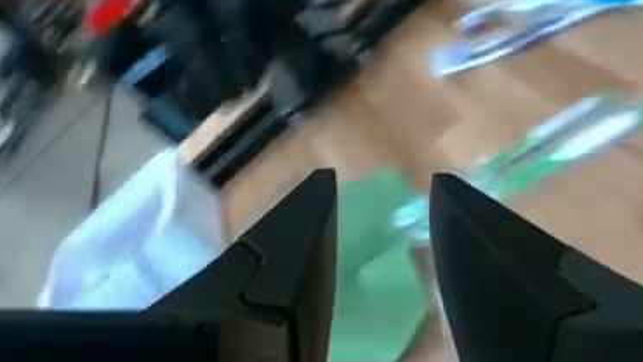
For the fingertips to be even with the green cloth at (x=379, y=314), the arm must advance 23 cm.
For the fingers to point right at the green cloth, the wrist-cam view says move down.
